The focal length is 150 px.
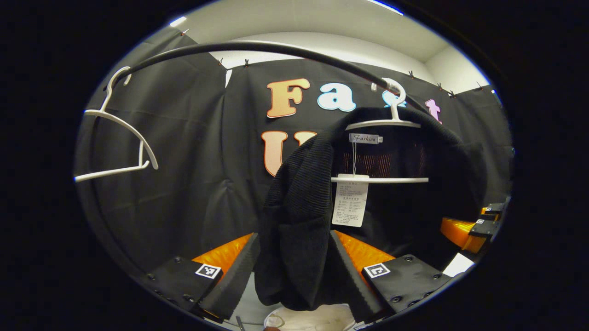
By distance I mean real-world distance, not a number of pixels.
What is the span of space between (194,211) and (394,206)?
0.86 metres

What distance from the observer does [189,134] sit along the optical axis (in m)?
0.63

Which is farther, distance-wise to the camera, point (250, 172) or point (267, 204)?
point (250, 172)

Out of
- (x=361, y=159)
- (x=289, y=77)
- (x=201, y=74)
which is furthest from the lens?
(x=289, y=77)

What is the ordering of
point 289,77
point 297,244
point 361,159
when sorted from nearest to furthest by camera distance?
point 297,244 < point 361,159 < point 289,77

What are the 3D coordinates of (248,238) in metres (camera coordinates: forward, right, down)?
(0.126, -0.046, 0.079)

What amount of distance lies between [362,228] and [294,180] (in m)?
0.14

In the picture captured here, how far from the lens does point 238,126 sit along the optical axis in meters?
0.93

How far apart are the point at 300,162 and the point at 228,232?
950mm

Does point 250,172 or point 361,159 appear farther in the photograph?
point 250,172

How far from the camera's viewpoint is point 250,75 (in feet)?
3.07

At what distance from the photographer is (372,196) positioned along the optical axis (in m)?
0.20

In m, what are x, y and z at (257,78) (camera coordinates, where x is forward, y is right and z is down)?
(0.921, -0.289, -0.790)

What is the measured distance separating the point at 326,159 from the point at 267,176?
0.74 m

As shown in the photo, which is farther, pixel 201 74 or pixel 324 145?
pixel 201 74

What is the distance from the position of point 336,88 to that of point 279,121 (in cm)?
46.6

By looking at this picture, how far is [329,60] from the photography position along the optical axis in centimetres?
14.3

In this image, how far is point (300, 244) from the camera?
0.573 feet

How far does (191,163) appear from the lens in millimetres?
646

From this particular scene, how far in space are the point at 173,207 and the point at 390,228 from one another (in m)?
0.80

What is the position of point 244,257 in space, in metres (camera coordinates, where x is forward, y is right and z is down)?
(0.090, -0.040, 0.079)

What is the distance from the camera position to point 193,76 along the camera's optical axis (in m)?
0.57

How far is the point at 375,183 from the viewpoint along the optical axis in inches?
7.74
